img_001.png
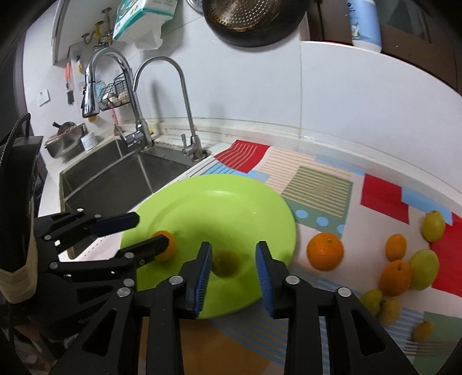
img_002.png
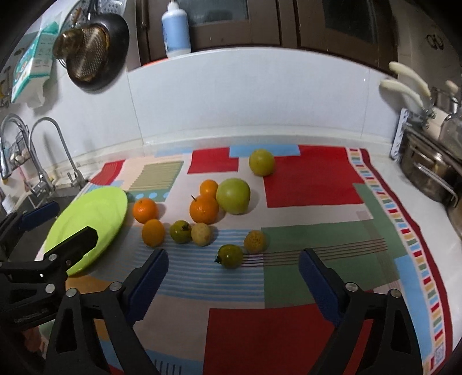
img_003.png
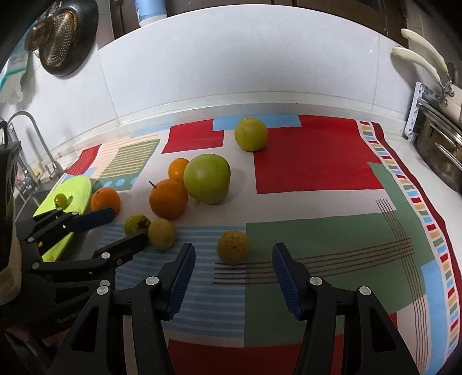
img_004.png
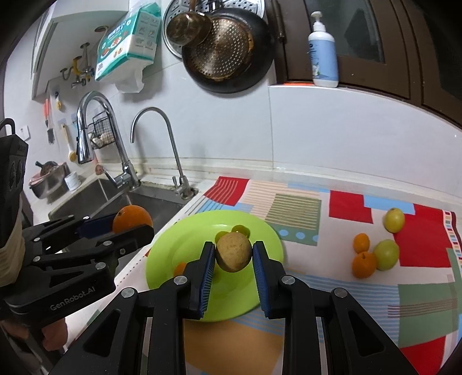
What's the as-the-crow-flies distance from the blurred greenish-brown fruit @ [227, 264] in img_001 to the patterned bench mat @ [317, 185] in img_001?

approximately 7.9 inches

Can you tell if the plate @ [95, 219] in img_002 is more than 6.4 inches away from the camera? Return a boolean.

true

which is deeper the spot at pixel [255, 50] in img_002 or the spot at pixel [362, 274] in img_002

the spot at pixel [255, 50] in img_002

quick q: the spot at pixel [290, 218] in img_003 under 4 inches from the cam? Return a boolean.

false

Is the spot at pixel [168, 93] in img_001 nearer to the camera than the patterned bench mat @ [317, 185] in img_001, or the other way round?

the patterned bench mat @ [317, 185] in img_001

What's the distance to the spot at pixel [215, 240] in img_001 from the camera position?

approximately 8.2 inches

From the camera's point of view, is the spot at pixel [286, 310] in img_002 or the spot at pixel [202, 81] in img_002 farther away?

the spot at pixel [202, 81] in img_002

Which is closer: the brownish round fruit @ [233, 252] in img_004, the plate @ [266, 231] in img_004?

the brownish round fruit

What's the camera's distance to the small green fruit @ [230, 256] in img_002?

approximately 7.1 inches

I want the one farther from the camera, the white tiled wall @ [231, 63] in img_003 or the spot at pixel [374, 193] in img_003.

the white tiled wall @ [231, 63] in img_003

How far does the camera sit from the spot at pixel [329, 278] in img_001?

approximately 6.1 inches

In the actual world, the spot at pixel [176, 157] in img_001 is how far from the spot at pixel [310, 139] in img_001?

approximately 13.2 inches

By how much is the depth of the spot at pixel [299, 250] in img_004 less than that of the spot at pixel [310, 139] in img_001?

2.1 inches

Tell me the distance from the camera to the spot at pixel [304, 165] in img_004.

approximately 15.7 inches

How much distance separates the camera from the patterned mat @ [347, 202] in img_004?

approximately 13.3 inches

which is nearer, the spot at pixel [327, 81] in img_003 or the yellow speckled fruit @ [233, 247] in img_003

the yellow speckled fruit @ [233, 247] in img_003

